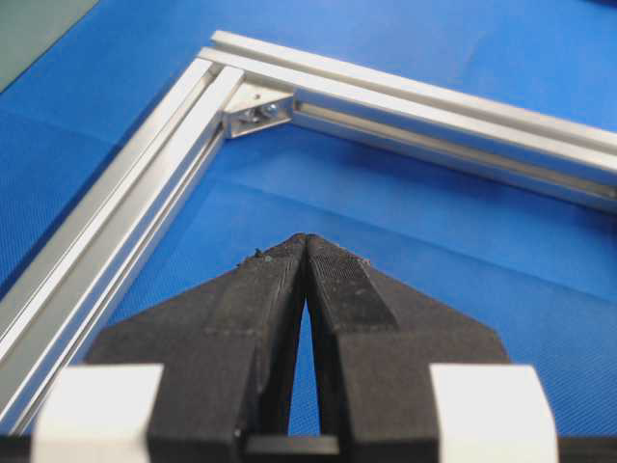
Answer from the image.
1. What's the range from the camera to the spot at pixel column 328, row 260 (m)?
About 0.124 metres.
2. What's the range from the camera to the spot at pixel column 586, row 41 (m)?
About 0.405 metres.
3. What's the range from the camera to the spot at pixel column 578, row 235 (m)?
About 0.293 metres.
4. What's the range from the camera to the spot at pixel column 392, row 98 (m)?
About 0.308 metres.
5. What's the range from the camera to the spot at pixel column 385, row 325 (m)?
About 0.082 metres.
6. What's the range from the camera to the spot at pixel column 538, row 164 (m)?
About 0.299 metres.
